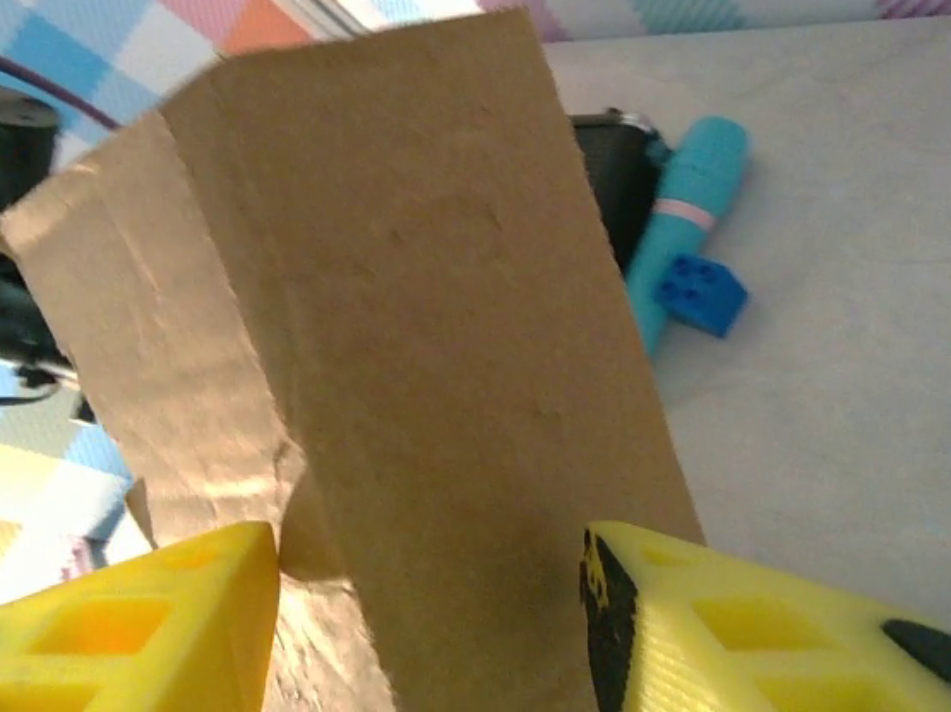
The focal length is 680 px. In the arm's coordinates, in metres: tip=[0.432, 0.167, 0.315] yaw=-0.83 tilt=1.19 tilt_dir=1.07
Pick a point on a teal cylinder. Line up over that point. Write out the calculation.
Teal cylinder: pixel (696, 199)
Going straight down, the gripper lands at: (427, 557)
Error right in the image ≈ 0.005 m
Error up in the image ≈ 0.263 m
Image right, in the arm's axes = (cos(yaw), sin(yaw)) = (cos(-0.83), sin(-0.83)) = (0.675, -0.738)
Image up, in the arm's axes = (-sin(yaw), cos(yaw)) = (0.738, 0.675)
Move = error right · image right + error up · image up = 0.005 · (0.675, -0.738) + 0.263 · (0.738, 0.675) = (0.197, 0.174) m
New position = tip + move = (0.432, 0.167) + (0.197, 0.174) = (0.629, 0.341) m
Length of the move = √(0.197² + 0.174²) = 0.263 m
Lined up before moving (within 0.02 m)? 0.263 ≥ 0.02, so no
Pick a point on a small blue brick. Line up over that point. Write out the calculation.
Small blue brick: pixel (699, 293)
Going straight down, the gripper lands at: (427, 557)
Error right in the image ≈ -0.010 m (measured in the arm's xy plane; from this camera angle, the point appears right of the landing spot)
Error up in the image ≈ 0.197 m
Image right, in the arm's axes = (cos(yaw), sin(yaw)) = (cos(-0.83), sin(-0.83)) = (0.675, -0.738)
Image up, in the arm's axes = (-sin(yaw), cos(yaw)) = (0.738, 0.675)
Move = error right · image right + error up · image up = -0.010 · (0.675, -0.738) + 0.197 · (0.738, 0.675) = (0.139, 0.140) m
New position = tip + move = (0.432, 0.167) + (0.139, 0.140) = (0.571, 0.307) m
Length of the move = √(0.139² + 0.140²) = 0.197 m
Lined up before moving (within 0.02 m)? 0.197 ≥ 0.02, so no
